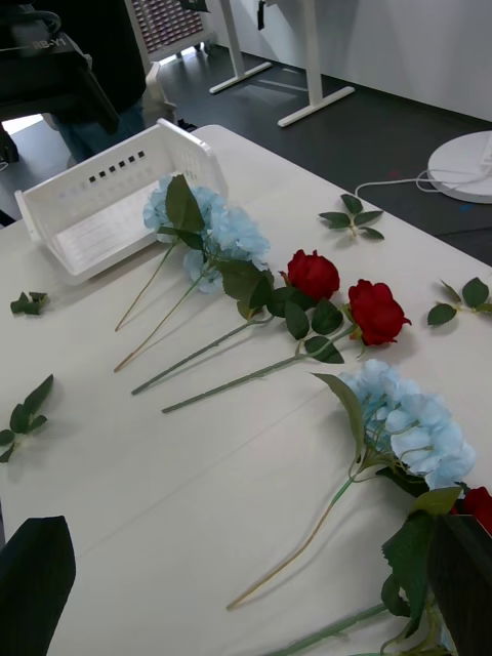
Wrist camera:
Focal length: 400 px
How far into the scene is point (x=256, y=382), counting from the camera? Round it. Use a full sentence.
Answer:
From the lens, point (x=256, y=382) is about 2 feet away.
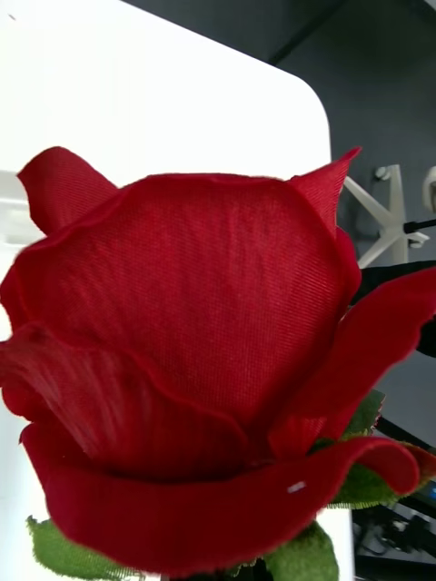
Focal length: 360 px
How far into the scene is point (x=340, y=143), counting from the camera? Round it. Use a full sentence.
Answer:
From the lens, point (x=340, y=143) is about 5 feet away.
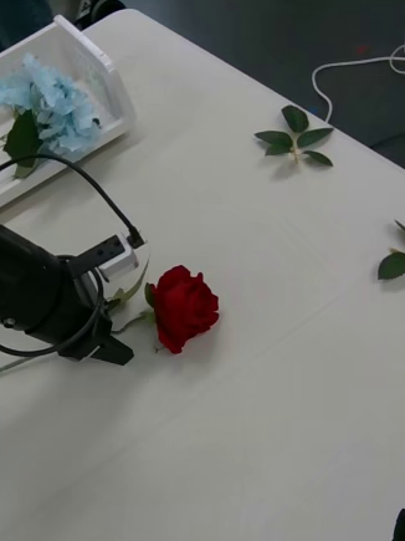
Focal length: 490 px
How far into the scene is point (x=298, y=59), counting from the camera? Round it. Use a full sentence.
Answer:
From the lens, point (x=298, y=59) is about 7 feet away.
